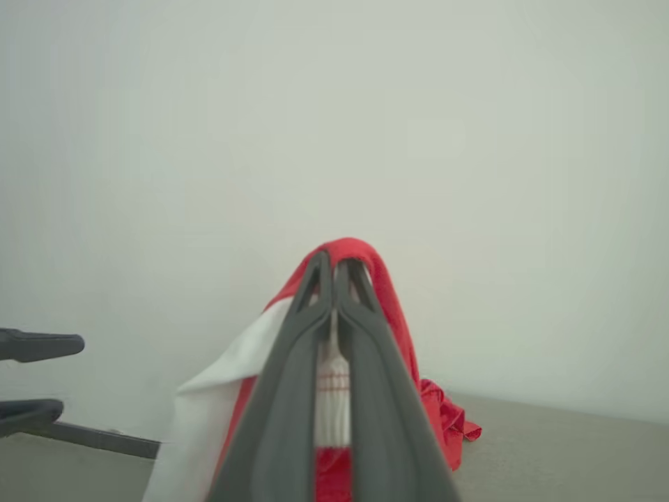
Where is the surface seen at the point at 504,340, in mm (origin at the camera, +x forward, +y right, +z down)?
(639, 308, 162)

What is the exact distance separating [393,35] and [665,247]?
574 mm

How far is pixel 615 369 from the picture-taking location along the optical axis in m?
0.66

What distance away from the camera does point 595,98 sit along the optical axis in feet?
1.69

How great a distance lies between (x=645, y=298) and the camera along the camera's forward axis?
2.031 ft

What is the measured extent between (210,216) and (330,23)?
0.34m

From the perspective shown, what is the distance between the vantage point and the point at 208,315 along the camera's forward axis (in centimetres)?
60.9

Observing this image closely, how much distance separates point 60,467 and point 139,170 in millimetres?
589

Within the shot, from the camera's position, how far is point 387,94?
507mm

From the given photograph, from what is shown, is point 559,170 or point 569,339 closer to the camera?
point 559,170

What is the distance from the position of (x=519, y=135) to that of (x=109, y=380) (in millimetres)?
841

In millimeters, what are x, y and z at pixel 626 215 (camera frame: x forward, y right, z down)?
(570, 474, -58)

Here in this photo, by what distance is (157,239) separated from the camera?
1.849 feet

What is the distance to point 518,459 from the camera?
43.7cm

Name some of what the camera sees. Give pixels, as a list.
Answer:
- fabric (387, 293)

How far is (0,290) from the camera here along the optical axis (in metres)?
0.58
